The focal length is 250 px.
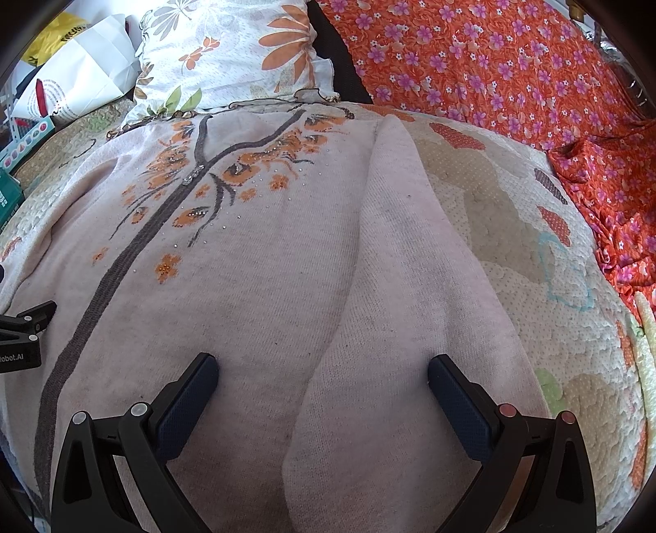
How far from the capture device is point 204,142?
0.780 ft

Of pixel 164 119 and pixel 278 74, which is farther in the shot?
pixel 164 119

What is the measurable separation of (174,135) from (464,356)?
392 mm

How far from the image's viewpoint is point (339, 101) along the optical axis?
32.7cm

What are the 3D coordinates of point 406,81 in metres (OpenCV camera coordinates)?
(0.150, -0.364, 0.331)

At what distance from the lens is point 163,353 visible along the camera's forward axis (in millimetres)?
99

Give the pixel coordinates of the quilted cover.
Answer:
(553, 262)

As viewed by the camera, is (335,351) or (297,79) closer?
(335,351)

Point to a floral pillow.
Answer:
(230,53)

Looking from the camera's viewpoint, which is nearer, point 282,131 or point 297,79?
point 282,131

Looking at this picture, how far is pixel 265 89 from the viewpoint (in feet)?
1.002

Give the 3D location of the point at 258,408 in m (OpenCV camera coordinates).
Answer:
(-0.027, 0.052, 0.092)

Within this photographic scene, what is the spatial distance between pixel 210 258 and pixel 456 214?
18.6 cm

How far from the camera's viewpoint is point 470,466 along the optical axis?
0.236 feet

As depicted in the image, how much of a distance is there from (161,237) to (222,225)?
47 mm

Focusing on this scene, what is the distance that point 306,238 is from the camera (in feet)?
0.468

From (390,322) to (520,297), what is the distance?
11.8 centimetres

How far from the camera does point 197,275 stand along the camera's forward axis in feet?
0.411

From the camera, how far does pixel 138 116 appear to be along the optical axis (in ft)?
1.007
